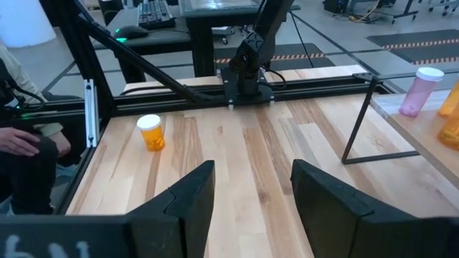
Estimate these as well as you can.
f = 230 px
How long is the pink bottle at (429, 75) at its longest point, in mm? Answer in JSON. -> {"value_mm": 65}
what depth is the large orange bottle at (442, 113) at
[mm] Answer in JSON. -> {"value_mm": 310}
